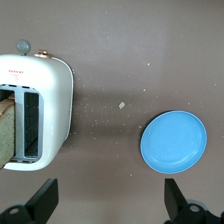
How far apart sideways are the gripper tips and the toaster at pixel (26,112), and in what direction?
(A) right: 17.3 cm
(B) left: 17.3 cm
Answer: B
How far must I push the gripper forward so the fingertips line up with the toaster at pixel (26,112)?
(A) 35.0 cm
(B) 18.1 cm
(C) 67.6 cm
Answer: B
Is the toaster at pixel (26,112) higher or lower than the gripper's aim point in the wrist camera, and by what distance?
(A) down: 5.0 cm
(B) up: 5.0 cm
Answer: B
